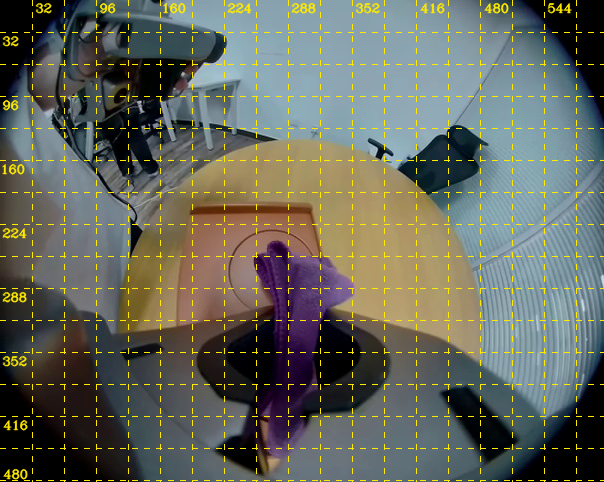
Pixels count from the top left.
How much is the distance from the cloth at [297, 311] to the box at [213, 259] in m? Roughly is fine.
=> 0.09 meters
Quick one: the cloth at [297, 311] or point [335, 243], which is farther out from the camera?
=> point [335, 243]
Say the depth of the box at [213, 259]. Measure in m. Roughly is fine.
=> 0.12 meters
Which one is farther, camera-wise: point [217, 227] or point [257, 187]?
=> point [257, 187]
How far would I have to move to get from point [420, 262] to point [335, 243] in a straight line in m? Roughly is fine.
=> 0.24 meters
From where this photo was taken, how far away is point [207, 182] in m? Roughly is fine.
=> 0.25 meters
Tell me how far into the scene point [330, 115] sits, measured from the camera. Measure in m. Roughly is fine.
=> 1.28 meters
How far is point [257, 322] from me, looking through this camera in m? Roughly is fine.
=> 0.07 meters
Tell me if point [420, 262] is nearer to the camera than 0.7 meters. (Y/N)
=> Y
